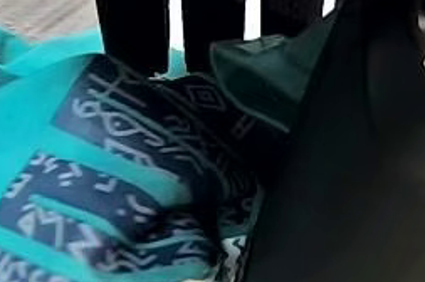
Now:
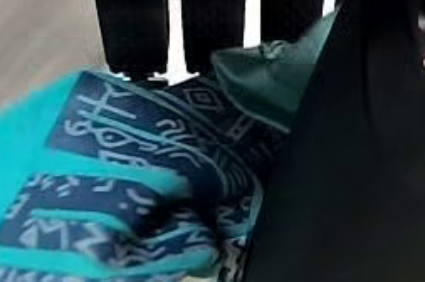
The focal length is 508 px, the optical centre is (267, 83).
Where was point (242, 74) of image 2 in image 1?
moved
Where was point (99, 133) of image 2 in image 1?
moved
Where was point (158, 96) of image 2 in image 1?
on the gripper
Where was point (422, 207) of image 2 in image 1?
on the gripper
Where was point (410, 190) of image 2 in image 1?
on the gripper
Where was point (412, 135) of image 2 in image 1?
on the gripper
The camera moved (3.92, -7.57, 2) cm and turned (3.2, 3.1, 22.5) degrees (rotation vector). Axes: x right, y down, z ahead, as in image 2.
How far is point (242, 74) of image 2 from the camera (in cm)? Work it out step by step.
Same point in image 1: it moved, so can't triangulate
Depth ≈ 9.6 cm
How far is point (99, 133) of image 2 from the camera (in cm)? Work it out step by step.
Same point in image 1: it moved, so can't triangulate
Depth ≈ 9.2 cm
